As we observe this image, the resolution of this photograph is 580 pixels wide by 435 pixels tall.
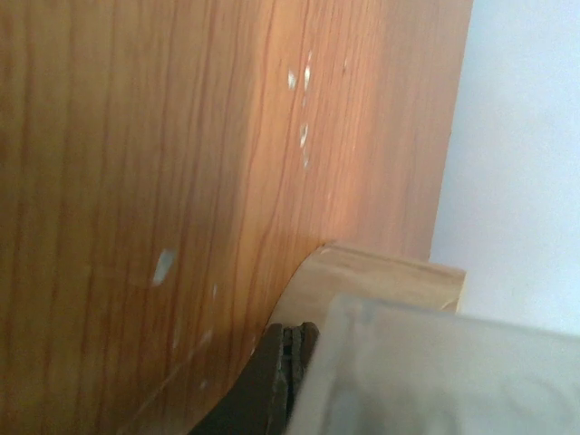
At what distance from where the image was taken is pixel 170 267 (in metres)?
0.070

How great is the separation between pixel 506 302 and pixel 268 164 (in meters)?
0.438

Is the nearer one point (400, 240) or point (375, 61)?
point (375, 61)

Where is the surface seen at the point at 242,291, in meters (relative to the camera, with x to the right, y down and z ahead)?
(-0.012, 0.020, 0.094)

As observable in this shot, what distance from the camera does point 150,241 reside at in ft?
0.212

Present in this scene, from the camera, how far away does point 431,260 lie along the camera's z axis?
0.462 m

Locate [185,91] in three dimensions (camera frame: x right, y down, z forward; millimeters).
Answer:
(-19, -23, 65)

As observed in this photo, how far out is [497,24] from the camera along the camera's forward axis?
40.9 centimetres

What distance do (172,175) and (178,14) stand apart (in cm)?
2.8

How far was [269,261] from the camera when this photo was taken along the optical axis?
0.103m

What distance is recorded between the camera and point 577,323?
15.31 inches

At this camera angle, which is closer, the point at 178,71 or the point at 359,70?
the point at 178,71

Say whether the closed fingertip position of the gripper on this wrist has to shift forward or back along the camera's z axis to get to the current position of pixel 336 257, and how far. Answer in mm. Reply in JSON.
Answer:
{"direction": "forward", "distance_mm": 32}

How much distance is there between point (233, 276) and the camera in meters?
0.089

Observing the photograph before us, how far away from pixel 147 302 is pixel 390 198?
175 mm

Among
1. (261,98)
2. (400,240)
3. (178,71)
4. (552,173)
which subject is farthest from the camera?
(552,173)

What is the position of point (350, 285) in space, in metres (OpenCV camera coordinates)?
(0.020, 0.023, 0.118)

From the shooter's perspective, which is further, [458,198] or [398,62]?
[458,198]

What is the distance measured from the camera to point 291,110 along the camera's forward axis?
0.099m

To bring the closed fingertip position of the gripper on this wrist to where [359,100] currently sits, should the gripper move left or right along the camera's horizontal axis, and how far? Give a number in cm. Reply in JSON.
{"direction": "right", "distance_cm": 2.7}

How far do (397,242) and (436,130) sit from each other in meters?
0.129

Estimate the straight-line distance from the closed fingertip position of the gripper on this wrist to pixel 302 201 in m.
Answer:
0.042

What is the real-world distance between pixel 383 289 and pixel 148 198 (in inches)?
3.29

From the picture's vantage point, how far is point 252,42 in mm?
79

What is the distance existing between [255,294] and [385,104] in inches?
4.78

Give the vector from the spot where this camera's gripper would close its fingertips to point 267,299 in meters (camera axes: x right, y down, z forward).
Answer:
(-0.008, -0.008, 0.011)

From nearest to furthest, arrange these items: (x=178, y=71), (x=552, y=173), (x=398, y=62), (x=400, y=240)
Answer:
(x=178, y=71) → (x=398, y=62) → (x=400, y=240) → (x=552, y=173)
